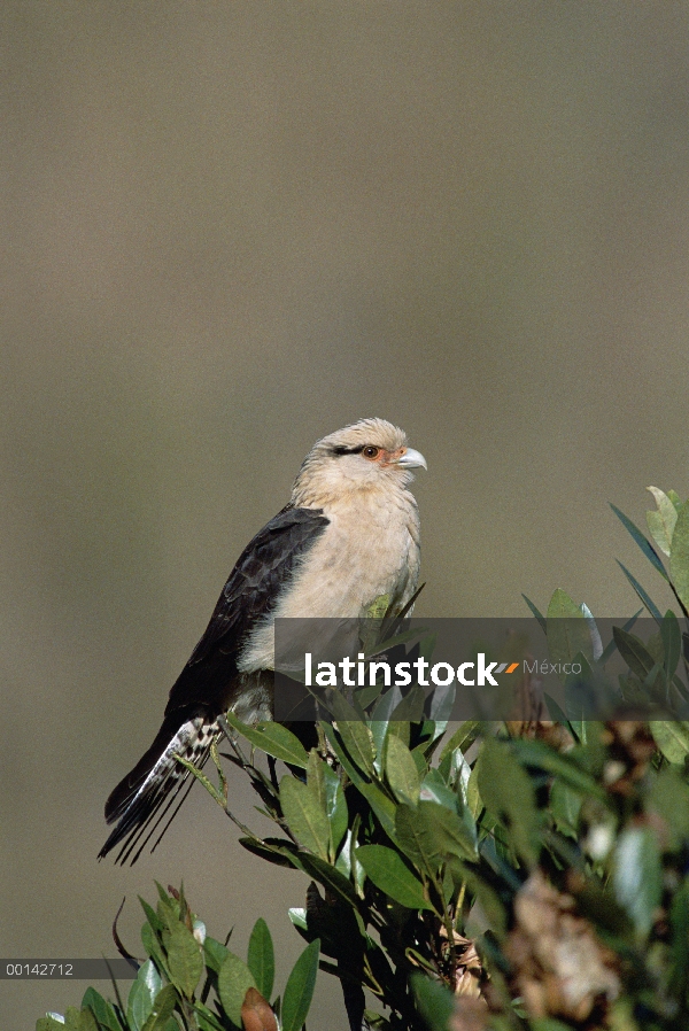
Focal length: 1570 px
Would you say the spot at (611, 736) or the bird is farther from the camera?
the bird
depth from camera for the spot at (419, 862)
59.8 centimetres
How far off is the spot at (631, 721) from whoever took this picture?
55.0 centimetres
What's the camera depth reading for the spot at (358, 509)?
110.6 centimetres
